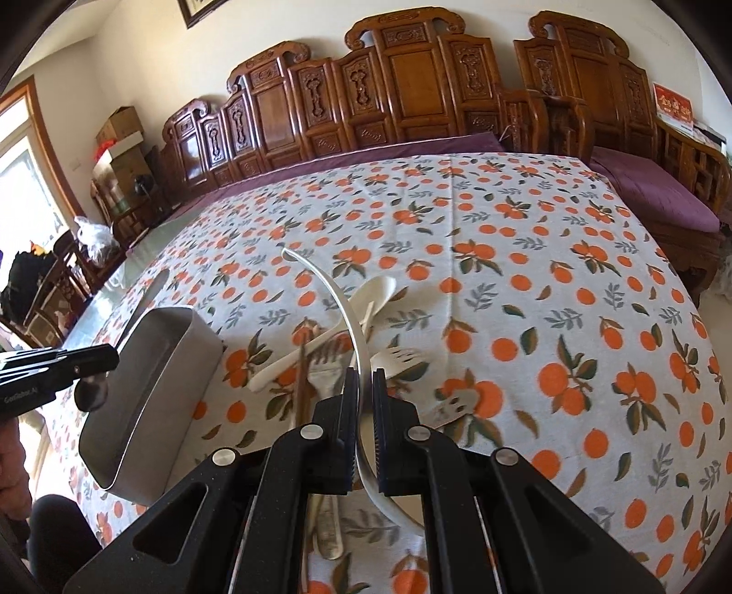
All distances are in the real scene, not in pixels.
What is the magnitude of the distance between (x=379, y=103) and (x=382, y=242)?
1025mm

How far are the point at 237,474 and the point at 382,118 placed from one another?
1.28 metres

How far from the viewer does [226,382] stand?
9.42 inches

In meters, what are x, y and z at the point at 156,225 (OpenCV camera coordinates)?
(-1.300, -0.522, 1.356)

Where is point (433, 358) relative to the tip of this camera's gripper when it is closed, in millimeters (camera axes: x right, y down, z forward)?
(51, 2, 77)

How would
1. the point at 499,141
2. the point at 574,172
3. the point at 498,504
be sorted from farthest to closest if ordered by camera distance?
the point at 499,141 → the point at 574,172 → the point at 498,504

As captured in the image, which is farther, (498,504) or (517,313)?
(517,313)

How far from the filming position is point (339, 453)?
0.07 metres

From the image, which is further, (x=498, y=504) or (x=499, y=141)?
(x=499, y=141)

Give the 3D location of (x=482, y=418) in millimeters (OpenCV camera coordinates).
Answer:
(77, 72, 163)

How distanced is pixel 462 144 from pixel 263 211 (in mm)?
764

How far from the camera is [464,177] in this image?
1.349 feet

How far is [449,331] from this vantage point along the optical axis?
219 millimetres

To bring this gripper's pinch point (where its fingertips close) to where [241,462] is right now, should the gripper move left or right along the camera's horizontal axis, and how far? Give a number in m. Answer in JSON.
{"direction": "left", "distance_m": 0.035}

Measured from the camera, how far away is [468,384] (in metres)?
0.18

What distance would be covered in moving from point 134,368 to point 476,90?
4.337 ft

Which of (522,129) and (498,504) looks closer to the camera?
(498,504)

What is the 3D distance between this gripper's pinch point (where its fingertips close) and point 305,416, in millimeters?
87

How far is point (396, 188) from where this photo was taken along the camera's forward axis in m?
0.43

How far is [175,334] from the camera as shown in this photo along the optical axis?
29.7 centimetres

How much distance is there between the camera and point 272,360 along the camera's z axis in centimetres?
24.5

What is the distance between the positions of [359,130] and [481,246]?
107.6 centimetres

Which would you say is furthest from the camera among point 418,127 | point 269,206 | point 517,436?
point 418,127

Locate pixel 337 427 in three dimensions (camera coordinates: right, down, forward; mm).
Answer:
(-8, 38, 83)

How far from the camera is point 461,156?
0.49 m

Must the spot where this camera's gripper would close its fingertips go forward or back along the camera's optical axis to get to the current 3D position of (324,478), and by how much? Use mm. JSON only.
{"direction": "back", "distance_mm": 65}

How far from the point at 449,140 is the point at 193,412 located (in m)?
1.13
